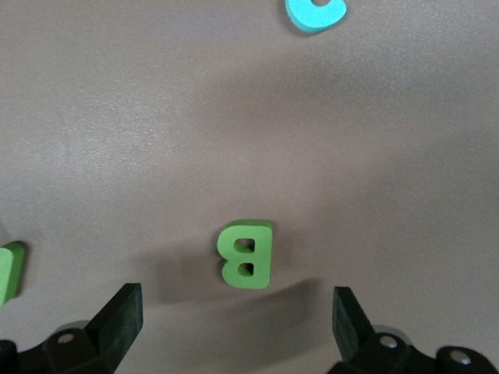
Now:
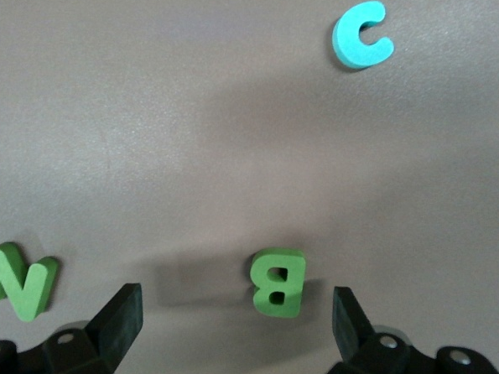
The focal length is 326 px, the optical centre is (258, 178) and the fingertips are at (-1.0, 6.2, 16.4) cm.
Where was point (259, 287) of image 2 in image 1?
[227, 259]
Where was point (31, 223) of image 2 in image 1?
out of view
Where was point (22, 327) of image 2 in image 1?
out of view
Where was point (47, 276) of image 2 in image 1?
[13, 260]
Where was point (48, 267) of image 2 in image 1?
[14, 252]
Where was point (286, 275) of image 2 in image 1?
[253, 246]
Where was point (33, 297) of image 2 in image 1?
[0, 282]
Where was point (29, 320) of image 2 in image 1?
out of view
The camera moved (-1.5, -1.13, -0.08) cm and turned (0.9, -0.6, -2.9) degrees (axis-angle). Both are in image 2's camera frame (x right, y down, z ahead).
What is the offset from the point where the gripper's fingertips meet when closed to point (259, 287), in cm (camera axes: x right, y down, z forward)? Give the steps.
In image 1: (227, 259)
Lens distortion: small
Corrected for the turn = (227, 259) rotated by (-0.9, 0.6, 2.9) degrees = (226, 263)
Shift in x = 226 - 259 = -33 px
Pixels from centre = 226 - 258 = -32 px
Depth = (focal length · move right - pixels from centre · move ahead) / shift = (326 · (-1.5) - (-32) · (-0.08)) / (-33) = (-489 - 2.56) / (-33) = -491.56 / (-33) = 14.9 cm
Right of the camera = (x - centre x) · depth / focal length = (259 - 258) · 14.9 / 326 = 0.0 cm
Down from the camera = (y - centre y) · depth / focal length = (287 - 178) · 14.9 / 326 = 5.0 cm
Offset = (right, down, depth) - fingertips = (0.0, 5.0, 14.9) - (-1.0, 6.2, 16.4) = (1.0, -1.2, -1.5) cm
Between the fingers? maybe
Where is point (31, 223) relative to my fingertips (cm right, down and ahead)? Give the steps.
In image 1: out of view, so can't triangulate
Estimated depth ≈ 15.5 cm
Right of the camera = (x - centre x) · depth / focal length = (31 - 258) · 15.5 / 326 = -10.8 cm
Down from the camera = (y - centre y) · depth / focal length = (223 - 178) · 15.5 / 326 = 2.1 cm
Offset = (right, down, depth) - fingertips = (-10.8, 2.1, 15.5) - (-1.0, 6.2, 16.4) = (-9.8, -4.1, -0.9) cm
Between the fingers? no
